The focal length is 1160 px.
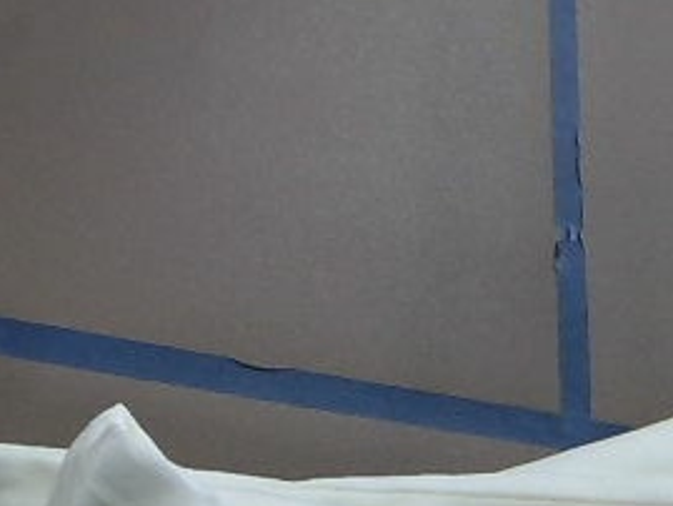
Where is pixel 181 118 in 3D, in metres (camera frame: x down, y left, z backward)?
(-0.038, 0.044, -0.332)

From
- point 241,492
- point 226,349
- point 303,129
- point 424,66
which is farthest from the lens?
point 424,66

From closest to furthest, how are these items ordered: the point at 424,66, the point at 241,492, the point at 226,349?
the point at 241,492, the point at 226,349, the point at 424,66

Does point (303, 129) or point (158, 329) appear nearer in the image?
point (158, 329)

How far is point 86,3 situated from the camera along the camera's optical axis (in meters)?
0.331

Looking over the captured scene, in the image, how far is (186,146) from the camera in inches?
12.98

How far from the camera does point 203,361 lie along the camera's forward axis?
1.027 ft

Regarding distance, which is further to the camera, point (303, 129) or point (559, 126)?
point (559, 126)

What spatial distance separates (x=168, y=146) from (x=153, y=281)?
1.59 inches

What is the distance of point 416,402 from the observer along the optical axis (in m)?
0.333

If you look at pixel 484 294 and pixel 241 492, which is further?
pixel 484 294

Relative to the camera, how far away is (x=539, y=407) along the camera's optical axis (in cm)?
34.6

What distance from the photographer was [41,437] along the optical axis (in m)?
0.292

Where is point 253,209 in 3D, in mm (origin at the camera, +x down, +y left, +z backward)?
(-12, 23, -332)

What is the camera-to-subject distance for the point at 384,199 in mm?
348

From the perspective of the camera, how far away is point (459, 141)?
1.193 feet

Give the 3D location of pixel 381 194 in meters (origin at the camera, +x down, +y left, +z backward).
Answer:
(-0.017, -0.013, -0.348)

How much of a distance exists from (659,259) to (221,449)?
0.506 feet

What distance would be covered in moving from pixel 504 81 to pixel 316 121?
0.219ft

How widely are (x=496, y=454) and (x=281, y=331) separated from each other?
69 mm

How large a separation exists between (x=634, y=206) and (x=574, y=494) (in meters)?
0.102

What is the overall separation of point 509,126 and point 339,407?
0.355 ft

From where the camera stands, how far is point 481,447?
0.335 metres
